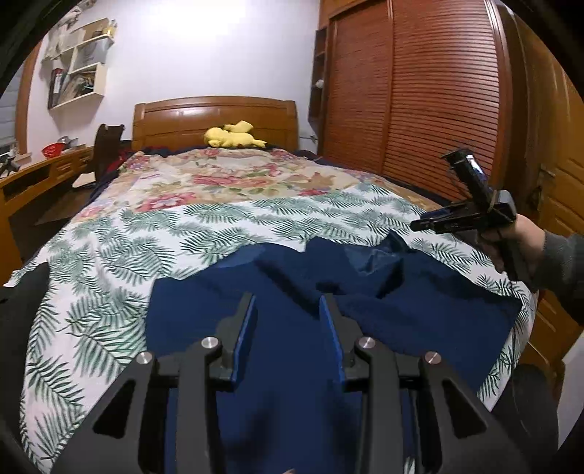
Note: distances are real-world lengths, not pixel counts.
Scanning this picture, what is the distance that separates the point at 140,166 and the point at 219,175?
25.51 inches

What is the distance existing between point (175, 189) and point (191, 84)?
135.6 centimetres

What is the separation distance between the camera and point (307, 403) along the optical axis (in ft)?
0.478

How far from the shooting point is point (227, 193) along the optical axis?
29.69 inches

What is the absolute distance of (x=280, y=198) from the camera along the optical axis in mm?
726

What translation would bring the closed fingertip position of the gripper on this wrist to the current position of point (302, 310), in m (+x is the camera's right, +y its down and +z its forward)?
(0.014, 0.042, 0.118)

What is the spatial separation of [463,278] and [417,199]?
0.512 meters

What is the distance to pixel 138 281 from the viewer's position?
0.302 m

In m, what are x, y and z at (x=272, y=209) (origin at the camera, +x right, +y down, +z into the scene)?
(-0.049, -0.096, 0.640)

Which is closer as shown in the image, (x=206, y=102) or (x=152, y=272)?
(x=152, y=272)

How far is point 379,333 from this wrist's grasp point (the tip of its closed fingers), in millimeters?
138

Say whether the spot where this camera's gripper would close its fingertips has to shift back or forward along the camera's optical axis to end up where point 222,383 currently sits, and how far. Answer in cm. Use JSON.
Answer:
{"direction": "back", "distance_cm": 6.7}

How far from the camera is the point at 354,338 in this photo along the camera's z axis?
8.3 cm

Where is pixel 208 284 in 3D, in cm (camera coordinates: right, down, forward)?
(-11.2, 5.8, 29.2)

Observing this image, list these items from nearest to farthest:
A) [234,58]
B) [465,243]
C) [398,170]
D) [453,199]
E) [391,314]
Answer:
[391,314]
[465,243]
[453,199]
[398,170]
[234,58]

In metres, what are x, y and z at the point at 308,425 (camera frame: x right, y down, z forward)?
(0.014, 0.137, 0.127)

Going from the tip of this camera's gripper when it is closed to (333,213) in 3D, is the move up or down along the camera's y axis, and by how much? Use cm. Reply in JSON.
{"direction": "up", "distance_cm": 12.0}

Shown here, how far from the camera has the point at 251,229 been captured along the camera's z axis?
514 millimetres

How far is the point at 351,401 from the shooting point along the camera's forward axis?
14.2 centimetres

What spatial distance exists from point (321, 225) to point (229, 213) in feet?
0.809

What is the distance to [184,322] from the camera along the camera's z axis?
0.720 ft

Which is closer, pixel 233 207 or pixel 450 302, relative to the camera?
pixel 450 302

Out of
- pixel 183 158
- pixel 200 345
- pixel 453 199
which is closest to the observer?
pixel 200 345

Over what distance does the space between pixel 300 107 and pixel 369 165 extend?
3.644ft

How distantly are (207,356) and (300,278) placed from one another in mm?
225

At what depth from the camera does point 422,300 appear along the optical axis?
0.846 ft
